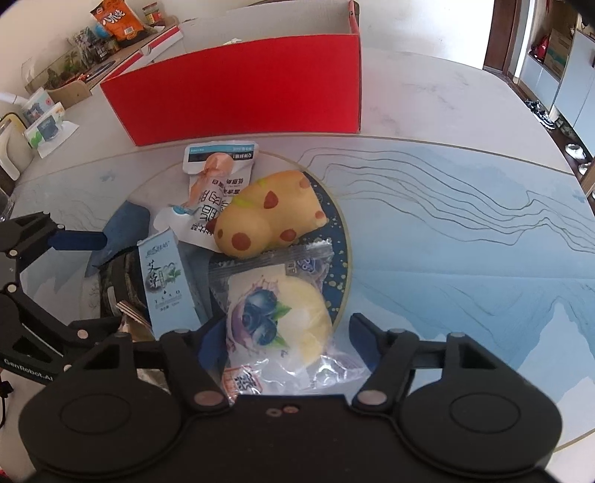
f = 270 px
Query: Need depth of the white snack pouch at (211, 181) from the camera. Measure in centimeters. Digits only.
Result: 22.5
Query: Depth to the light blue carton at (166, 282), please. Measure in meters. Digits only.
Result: 0.164
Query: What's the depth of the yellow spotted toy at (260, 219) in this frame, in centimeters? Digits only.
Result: 16.8
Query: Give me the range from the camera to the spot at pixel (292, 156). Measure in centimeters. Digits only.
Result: 25.3
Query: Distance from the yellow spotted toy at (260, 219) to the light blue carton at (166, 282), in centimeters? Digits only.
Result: 7.3
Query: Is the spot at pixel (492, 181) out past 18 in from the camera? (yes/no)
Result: No
